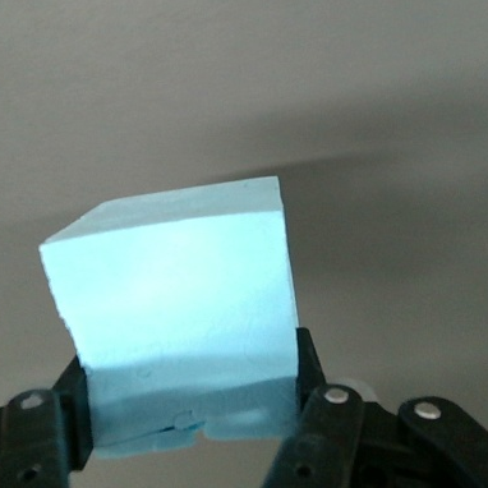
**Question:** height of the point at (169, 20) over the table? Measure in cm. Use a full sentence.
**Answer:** The point at (169, 20) is 0.0 centimeters above the table.

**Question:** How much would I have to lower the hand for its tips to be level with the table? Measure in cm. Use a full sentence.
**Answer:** To bring its tips level with the table, the hand must descend 12.9 centimeters.

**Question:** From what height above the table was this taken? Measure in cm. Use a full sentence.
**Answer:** The camera is 26.9 centimeters above the table.

